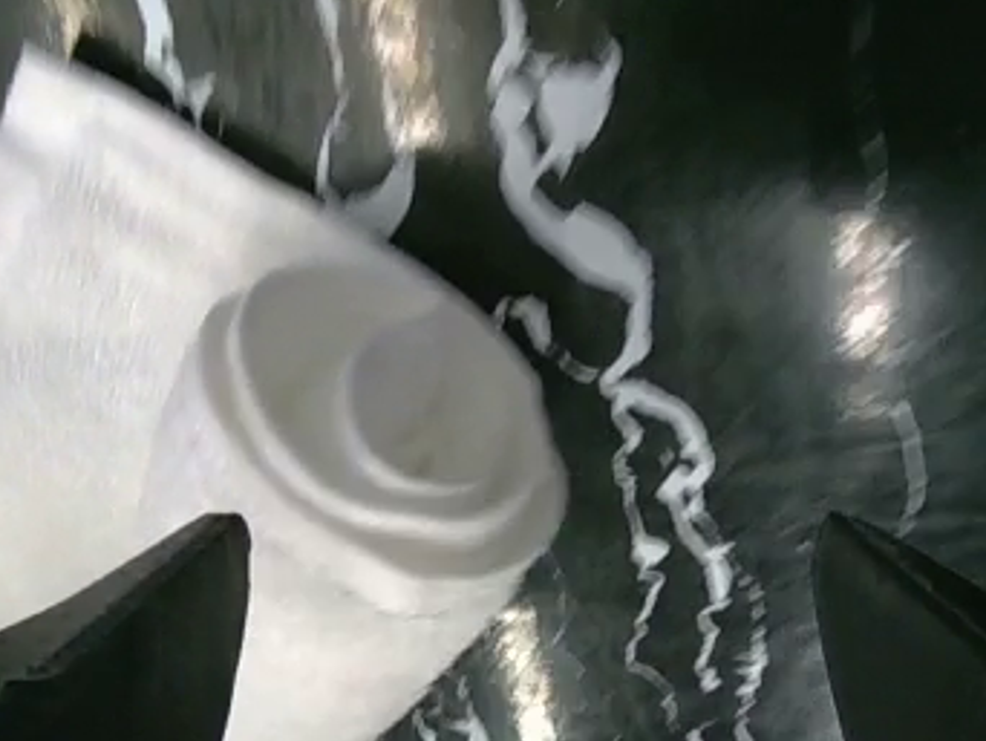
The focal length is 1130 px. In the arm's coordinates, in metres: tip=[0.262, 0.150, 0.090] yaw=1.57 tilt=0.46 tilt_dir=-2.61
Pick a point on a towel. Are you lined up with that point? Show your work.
Towel: pixel (142, 338)
Going straight down, the gripper lands at: (634, 312)
Gap right in the picture ~ -0.104 m
Gap up in the picture ~ -0.013 m
Picture right, in the arm's axes = (cos(yaw), sin(yaw)) = (cos(1.57), sin(1.57)) = (0.001, 1.000)
Picture up, in the arm's axes = (-sin(yaw), cos(yaw)) = (-1.000, 0.001)
Move = gap right * picture right + gap up * picture up = -0.104 * (0.001, 1.000) + (-0.013) * (-1.000, 0.001) = (0.013, -0.104) m
Target = tip + move = (0.262, 0.150) + (0.013, -0.104) = (0.275, 0.046) m
Length of the move = sqrt(0.013**2 + (-0.104)**2) = 0.105 m
Lined up (within 0.02 m)? 0.105 >= 0.02, so no
